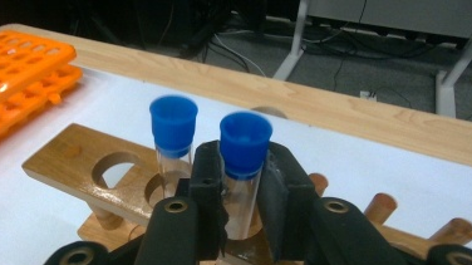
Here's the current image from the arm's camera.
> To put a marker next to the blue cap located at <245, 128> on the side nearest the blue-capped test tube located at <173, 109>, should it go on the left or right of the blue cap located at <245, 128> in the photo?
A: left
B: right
A
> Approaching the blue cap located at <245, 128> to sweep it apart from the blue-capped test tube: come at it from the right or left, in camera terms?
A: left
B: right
A
